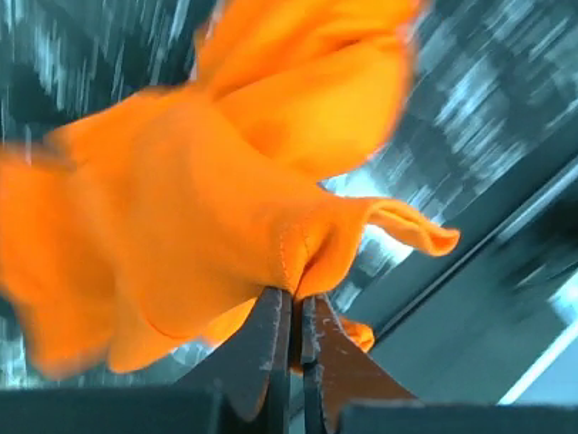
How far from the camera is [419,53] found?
0.56 metres

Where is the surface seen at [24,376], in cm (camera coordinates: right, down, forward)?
(-19.5, 11.8, 41.1)

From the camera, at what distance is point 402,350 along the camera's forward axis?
497mm

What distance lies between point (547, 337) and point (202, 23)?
1.473 feet

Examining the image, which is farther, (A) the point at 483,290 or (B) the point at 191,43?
(A) the point at 483,290

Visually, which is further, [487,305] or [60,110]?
[487,305]

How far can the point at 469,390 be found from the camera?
0.51 metres

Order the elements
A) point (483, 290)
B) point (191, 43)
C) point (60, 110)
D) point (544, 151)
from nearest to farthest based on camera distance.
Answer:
point (60, 110) < point (191, 43) < point (483, 290) < point (544, 151)

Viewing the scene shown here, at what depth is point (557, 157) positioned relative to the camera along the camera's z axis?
0.59 m

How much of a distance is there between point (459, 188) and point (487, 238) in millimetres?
58

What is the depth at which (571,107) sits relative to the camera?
2.007 feet

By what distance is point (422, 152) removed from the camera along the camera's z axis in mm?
544

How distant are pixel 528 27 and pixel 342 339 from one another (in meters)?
0.61

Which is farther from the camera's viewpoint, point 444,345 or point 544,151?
point 544,151

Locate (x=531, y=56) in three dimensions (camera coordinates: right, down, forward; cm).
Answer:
(27.0, -17.9, 60.8)

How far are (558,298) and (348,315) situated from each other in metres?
0.51

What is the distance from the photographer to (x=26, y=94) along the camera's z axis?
17.63 inches

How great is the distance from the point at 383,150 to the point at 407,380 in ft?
1.52

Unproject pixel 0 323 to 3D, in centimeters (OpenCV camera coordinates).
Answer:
(-21.3, 7.9, 41.3)

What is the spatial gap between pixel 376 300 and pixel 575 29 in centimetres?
41.1

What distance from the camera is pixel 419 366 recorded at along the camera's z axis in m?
0.50

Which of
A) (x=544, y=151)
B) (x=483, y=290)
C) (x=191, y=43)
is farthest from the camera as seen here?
(x=544, y=151)

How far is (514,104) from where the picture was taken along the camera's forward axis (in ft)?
1.93
